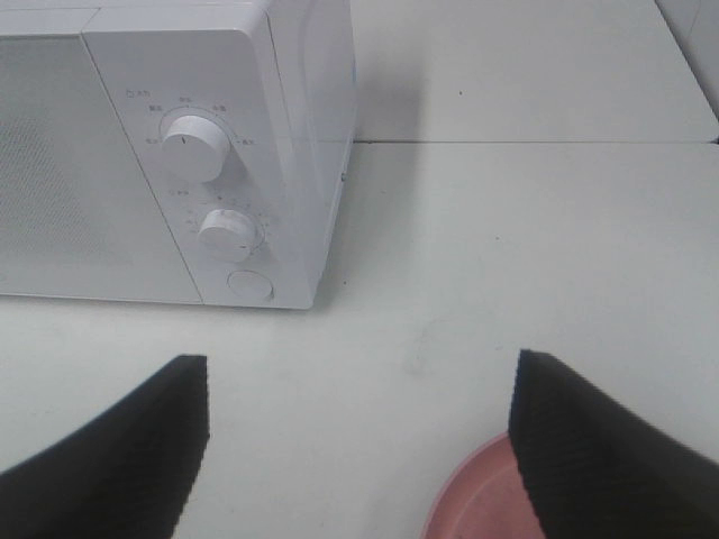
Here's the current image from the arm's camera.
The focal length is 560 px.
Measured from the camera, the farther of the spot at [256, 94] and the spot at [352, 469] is the spot at [352, 469].
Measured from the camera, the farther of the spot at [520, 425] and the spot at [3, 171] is the spot at [3, 171].
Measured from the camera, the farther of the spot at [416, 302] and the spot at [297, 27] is the spot at [416, 302].
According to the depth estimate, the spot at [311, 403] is 16.4 in from the camera.
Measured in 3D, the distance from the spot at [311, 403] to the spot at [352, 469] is 2.3 in.
